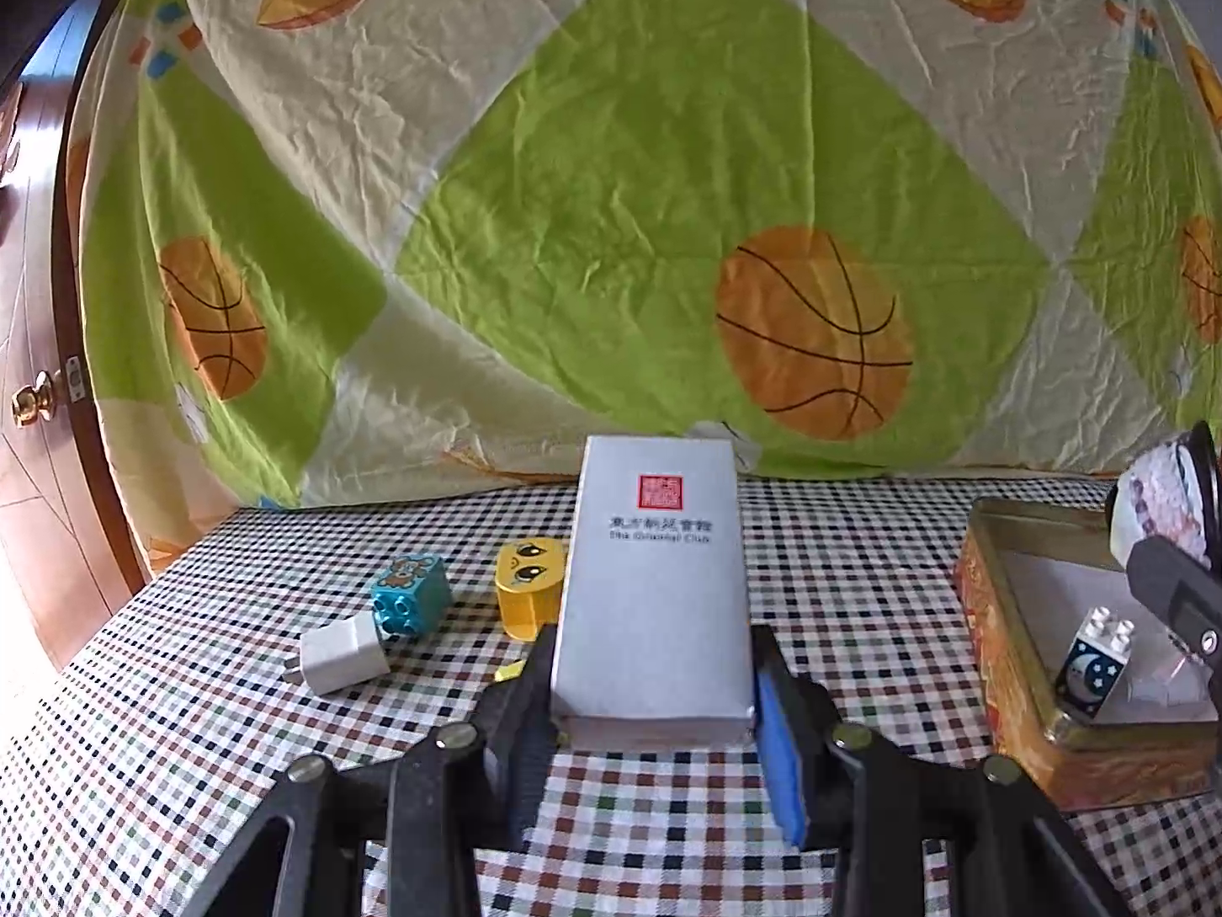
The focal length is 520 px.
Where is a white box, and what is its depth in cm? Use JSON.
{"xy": [653, 668], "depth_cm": 9.9}
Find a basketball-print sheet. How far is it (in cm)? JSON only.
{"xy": [419, 211], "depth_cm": 29.7}
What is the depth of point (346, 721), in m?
0.204
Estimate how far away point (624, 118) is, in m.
0.273
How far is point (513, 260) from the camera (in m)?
0.320
